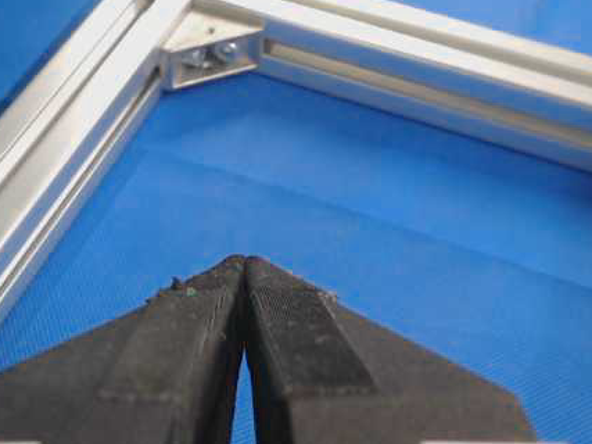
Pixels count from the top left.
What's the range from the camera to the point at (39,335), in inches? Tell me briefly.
Relative to the camera, the point at (39,335) sits at a depth of 9.9in.

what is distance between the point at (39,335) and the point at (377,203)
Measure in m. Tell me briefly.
Straight-line distance, the point at (39,335) to the point at (377,203): 0.123m.

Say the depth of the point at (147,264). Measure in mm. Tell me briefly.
In camera coordinates, the point at (147,264) has a depth of 276mm.

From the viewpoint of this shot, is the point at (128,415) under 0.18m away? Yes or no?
yes

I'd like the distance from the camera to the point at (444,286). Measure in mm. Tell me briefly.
Along the camera's viewing axis, the point at (444,286) is 285mm out.

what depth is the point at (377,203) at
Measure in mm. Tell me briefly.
The camera is separated from the point at (377,203) by 307mm.

